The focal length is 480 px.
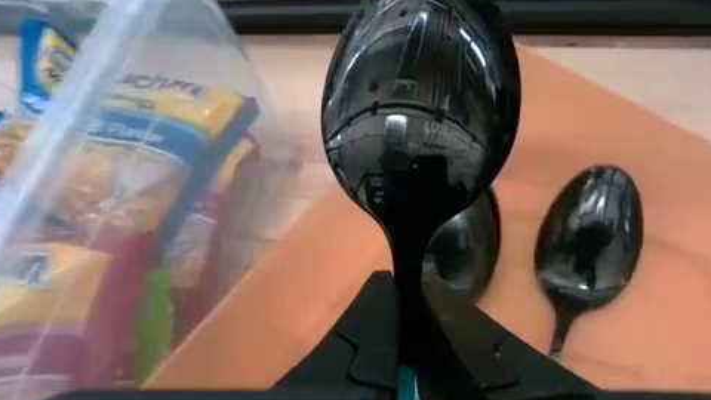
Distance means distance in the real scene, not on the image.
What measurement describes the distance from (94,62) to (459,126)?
12.3cm

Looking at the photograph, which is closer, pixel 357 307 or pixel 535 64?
pixel 357 307

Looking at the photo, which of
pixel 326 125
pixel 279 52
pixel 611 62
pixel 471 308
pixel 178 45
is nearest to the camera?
pixel 471 308

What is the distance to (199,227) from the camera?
26.6cm

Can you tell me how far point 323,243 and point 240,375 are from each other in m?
0.08

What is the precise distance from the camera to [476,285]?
8.80 inches

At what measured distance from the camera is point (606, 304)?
214 millimetres

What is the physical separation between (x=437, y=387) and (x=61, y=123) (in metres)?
0.14

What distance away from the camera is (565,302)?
8.42 inches

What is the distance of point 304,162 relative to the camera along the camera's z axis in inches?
11.87

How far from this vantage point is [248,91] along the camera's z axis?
290 millimetres

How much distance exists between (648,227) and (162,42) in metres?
0.25

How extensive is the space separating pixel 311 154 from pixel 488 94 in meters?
0.21

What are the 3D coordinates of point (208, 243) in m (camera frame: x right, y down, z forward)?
(-0.084, 0.025, 0.275)

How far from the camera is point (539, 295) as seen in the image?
227 mm

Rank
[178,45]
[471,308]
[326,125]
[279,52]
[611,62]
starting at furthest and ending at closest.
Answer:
[279,52]
[611,62]
[178,45]
[326,125]
[471,308]

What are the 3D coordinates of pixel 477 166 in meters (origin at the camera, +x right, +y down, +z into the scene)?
(0.025, -0.007, 0.099)

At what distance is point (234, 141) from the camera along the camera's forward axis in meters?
0.29

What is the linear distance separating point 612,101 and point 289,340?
8.35 inches

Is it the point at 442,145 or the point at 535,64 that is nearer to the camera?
the point at 442,145

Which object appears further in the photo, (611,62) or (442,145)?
(611,62)

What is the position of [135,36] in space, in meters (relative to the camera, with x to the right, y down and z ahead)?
(-0.075, -0.056, 0.165)

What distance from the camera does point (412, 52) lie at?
0.328 feet
